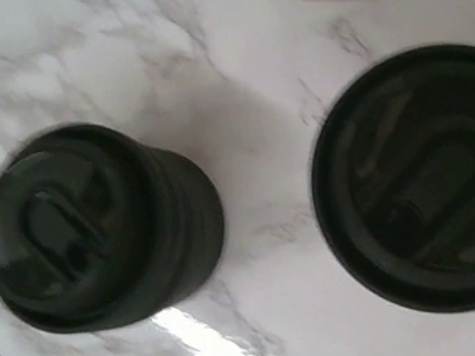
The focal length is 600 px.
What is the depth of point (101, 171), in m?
0.235
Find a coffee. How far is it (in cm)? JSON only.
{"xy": [98, 224], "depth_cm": 23.3}
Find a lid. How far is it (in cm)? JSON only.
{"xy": [448, 174], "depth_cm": 18.3}
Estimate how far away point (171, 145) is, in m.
0.331
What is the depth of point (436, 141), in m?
0.184
